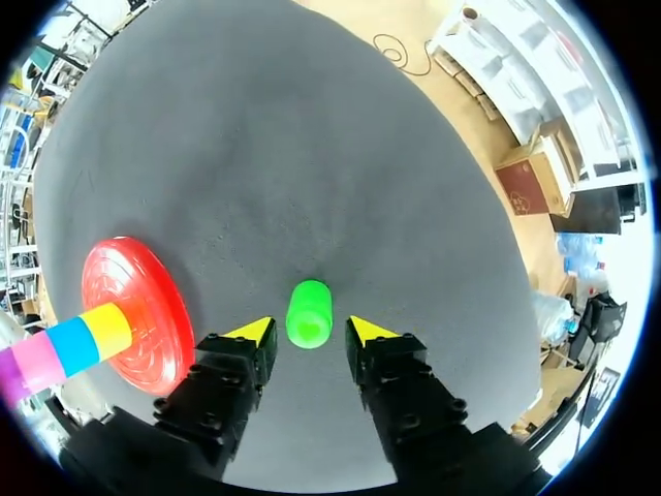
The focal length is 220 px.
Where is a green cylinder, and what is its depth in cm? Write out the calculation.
Location: (311, 304)
Edges: (287, 314), (332, 314)
Size in pixels = 332 - 287 = 45 px
True size ≈ 2.4 cm
Depth = focal length × true size / size in pixels = 220 × 2.4 / 45 = 11.7 cm
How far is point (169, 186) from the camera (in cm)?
15.3
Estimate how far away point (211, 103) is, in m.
0.15
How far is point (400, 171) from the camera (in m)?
0.15
